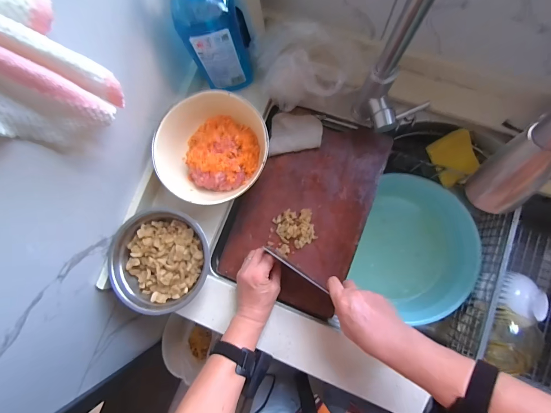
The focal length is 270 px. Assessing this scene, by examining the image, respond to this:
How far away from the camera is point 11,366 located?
0.392m

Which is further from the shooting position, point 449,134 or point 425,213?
point 425,213

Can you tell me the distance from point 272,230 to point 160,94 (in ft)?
1.067

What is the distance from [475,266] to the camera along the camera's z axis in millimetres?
574

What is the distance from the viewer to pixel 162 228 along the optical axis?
1.689ft

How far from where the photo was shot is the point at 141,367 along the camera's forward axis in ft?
4.869

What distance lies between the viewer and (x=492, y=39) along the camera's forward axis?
0.421 metres

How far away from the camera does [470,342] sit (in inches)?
21.36

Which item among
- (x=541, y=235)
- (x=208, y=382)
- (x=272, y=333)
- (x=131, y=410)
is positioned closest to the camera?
(x=208, y=382)

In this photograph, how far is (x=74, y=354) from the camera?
0.509 metres

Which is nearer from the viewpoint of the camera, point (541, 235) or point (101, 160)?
point (101, 160)

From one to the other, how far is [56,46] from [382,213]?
0.658 meters

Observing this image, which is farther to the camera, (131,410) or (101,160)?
(131,410)

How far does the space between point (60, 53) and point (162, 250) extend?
32.7 cm

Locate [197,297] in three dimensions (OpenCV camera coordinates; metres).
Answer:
(-0.146, 0.171, 0.508)

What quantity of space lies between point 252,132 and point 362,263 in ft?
1.367

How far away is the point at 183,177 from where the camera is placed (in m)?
0.519

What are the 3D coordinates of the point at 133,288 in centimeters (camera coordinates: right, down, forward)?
(-26.1, 15.2, 50.1)

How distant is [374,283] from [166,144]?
0.560 m

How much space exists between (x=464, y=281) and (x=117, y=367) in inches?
32.87

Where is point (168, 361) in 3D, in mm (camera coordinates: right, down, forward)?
(-335, 484, 851)

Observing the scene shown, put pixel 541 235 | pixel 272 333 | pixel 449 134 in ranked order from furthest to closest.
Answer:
pixel 541 235, pixel 449 134, pixel 272 333

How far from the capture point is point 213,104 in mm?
508
